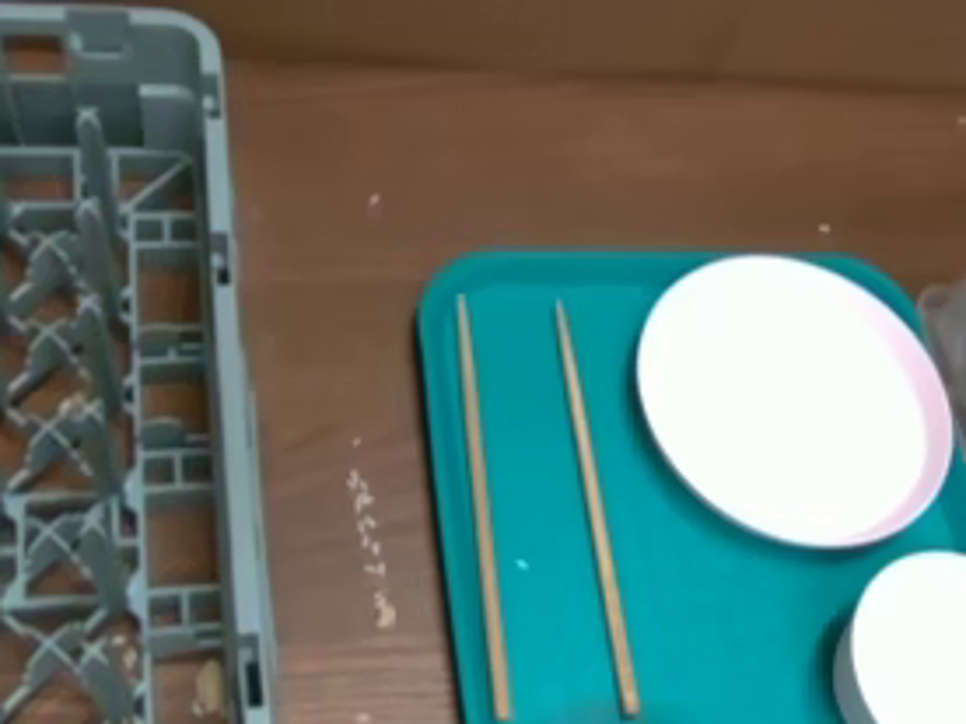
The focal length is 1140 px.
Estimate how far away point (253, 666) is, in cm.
42.4
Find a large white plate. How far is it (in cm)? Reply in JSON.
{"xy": [785, 375], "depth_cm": 65.2}
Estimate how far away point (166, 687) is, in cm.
50.8
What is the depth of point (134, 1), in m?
0.63
